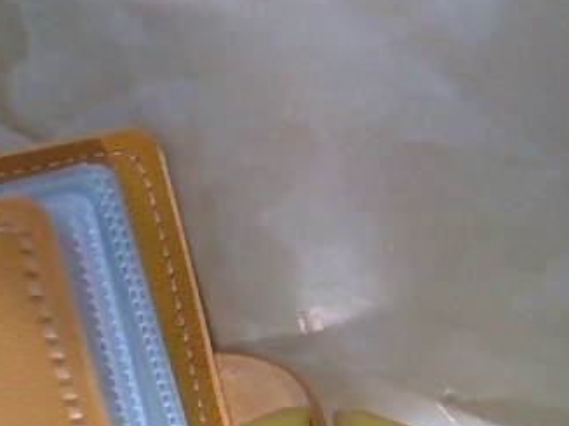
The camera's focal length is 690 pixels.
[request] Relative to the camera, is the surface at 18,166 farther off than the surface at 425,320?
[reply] yes
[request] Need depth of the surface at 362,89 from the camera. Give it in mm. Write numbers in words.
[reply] ninety-five millimetres
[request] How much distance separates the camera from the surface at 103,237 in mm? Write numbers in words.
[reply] ninety-four millimetres
